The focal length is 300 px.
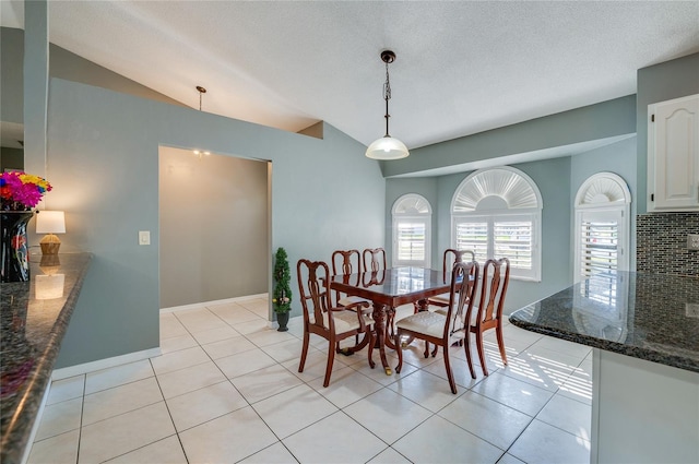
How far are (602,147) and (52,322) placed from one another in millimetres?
4777

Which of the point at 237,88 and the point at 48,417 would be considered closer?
the point at 48,417

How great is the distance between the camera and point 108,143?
9.58 ft

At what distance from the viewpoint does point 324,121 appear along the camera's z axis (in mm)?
4461

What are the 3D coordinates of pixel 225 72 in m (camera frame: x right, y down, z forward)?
(-1.46, -1.87, 3.49)

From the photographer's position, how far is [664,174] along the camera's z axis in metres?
2.35

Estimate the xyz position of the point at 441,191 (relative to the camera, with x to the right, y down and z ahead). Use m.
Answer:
(1.62, -0.71, 5.22)

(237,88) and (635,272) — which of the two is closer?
(635,272)

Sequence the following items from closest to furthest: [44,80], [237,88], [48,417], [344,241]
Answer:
[48,417], [44,80], [237,88], [344,241]

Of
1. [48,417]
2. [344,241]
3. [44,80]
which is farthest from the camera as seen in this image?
[344,241]

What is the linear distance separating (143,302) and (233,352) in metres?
1.05

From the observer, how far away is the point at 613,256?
3.36 m

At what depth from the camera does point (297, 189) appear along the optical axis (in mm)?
4227

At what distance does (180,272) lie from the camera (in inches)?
185

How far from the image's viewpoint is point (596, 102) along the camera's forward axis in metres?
3.04

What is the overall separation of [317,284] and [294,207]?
185 centimetres

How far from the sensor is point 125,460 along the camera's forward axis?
1.72 metres

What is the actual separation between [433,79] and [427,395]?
3.00m

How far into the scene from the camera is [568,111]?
329cm

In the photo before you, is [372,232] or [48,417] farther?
[372,232]

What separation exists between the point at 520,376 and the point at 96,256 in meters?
4.10

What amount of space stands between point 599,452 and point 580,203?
3545 millimetres

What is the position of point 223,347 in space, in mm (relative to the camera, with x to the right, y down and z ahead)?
(-1401, 1286, 3303)
